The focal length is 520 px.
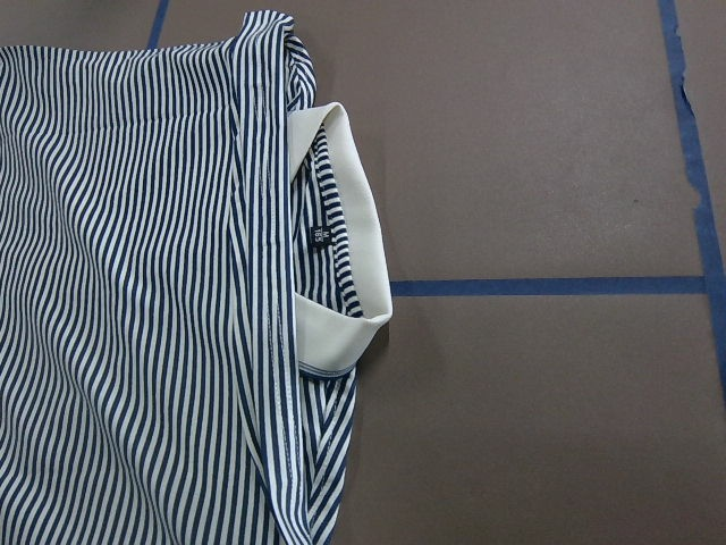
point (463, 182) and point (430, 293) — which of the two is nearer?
point (430, 293)

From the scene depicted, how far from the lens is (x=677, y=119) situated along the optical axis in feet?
1.04

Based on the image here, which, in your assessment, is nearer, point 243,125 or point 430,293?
point 430,293

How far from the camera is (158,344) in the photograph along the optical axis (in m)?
0.34

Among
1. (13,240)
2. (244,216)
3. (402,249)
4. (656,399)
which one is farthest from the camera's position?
(13,240)

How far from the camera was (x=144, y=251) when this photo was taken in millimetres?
363

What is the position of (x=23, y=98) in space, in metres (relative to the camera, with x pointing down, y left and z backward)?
(-0.151, 0.298, -0.456)

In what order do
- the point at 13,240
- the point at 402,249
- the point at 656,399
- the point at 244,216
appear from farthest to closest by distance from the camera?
the point at 13,240, the point at 244,216, the point at 402,249, the point at 656,399

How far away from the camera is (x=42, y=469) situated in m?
0.32

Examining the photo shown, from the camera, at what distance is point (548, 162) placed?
0.33 meters

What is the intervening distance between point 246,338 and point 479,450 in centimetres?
14.7

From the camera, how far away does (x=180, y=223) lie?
37.0 cm

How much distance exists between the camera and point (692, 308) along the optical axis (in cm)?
27.6

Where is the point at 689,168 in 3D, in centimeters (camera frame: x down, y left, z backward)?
(-5.9, -18.9, -30.4)

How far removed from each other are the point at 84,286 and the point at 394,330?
221 millimetres

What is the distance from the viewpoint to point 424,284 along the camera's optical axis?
12.45 inches

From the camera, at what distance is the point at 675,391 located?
0.26 m

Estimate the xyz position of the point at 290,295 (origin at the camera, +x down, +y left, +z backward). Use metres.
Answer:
(0.015, 0.044, -0.317)

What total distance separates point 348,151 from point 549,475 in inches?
8.88

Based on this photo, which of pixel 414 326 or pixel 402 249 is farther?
pixel 402 249

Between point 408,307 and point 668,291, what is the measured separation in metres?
0.14

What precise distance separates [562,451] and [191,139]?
32.8cm

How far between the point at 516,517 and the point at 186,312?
228 millimetres
